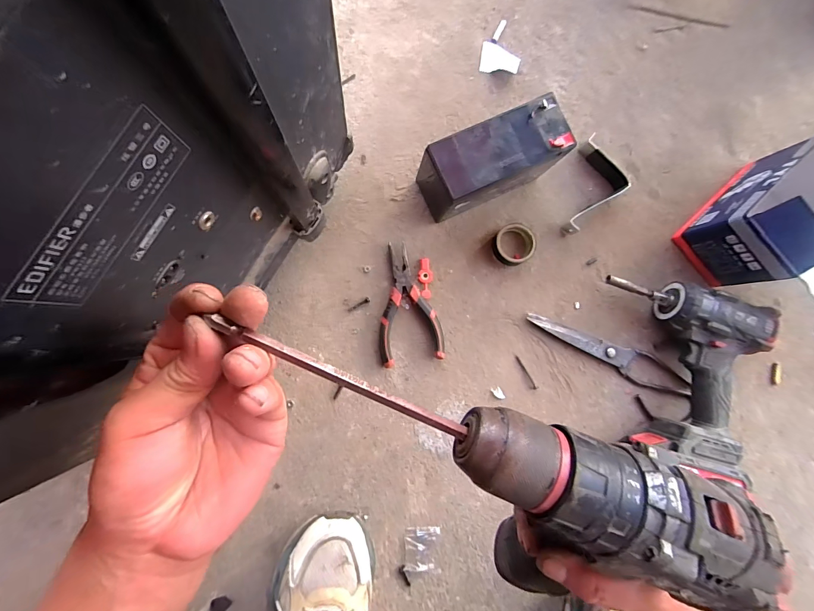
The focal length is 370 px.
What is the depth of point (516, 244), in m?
0.451
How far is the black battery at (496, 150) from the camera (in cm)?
42.6
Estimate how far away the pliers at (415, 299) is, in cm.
45.1
